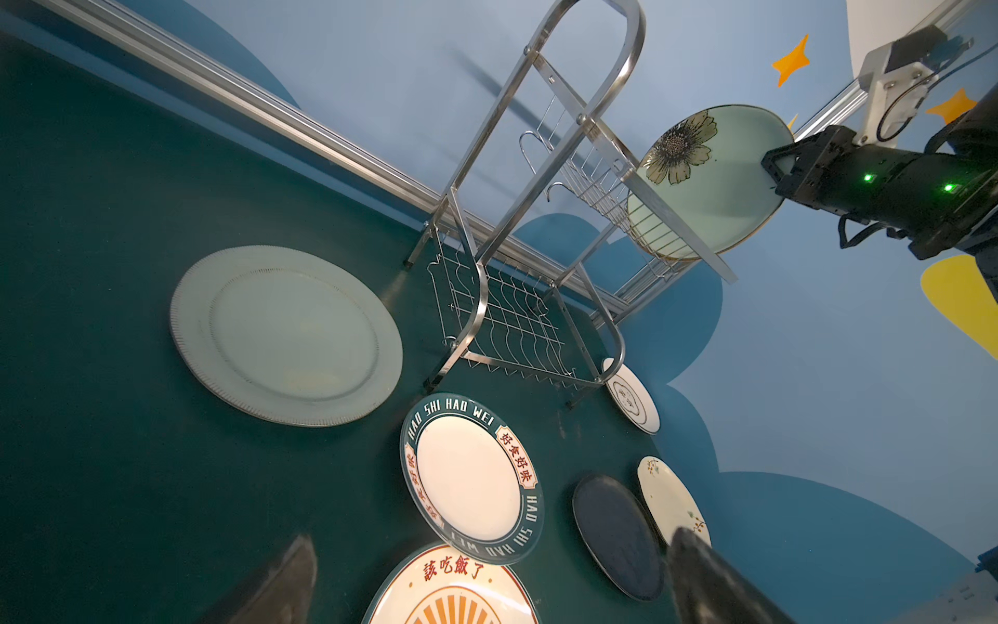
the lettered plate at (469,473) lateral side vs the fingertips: Left
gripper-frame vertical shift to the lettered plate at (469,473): 22.2 cm down
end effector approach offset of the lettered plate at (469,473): 24.8 cm
